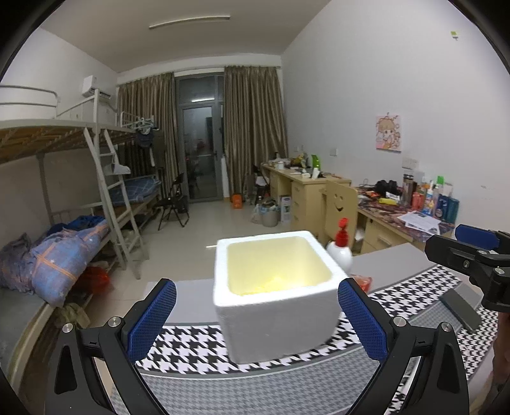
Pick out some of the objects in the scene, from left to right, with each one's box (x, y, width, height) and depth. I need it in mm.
- blue plaid quilt: [109, 177, 52, 29], 2766 mm
- brown curtain: [118, 73, 60, 119], 2800 mm
- black folding chair: [154, 173, 36, 58], 2907 mm
- white foam box: [213, 231, 134, 133], 224 mm
- brown curtain: [225, 67, 63, 127], 3464 mm
- black folding chair: [252, 164, 18, 40], 3230 mm
- gray trash bin: [260, 206, 19, 21], 2620 mm
- wooden desk: [262, 164, 89, 73], 1853 mm
- wooden desk: [319, 188, 136, 65], 872 mm
- wooden chair: [325, 181, 33, 67], 1177 mm
- cartoon girl picture: [376, 113, 25, 39], 1248 mm

